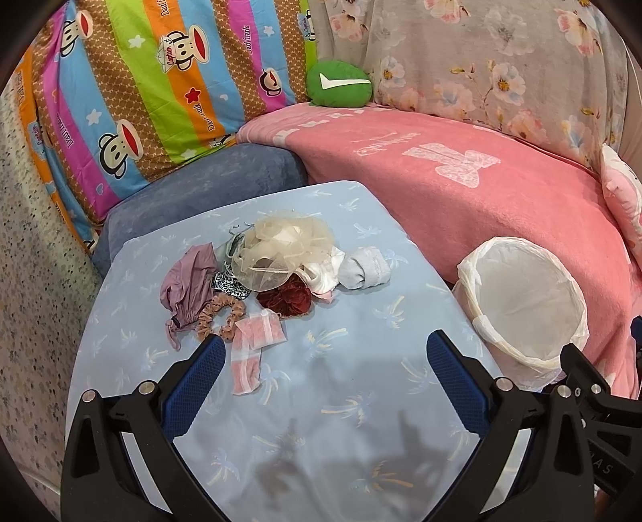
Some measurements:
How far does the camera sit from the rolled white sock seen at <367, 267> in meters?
0.305 meters
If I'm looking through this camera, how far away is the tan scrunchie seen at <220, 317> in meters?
0.315 meters
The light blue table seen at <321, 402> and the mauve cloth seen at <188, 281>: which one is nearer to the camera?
The light blue table
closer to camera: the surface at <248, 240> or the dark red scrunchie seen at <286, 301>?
The dark red scrunchie seen at <286, 301>
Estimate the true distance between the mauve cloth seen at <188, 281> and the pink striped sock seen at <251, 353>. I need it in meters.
0.131 meters
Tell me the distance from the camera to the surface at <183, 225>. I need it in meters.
0.505 meters
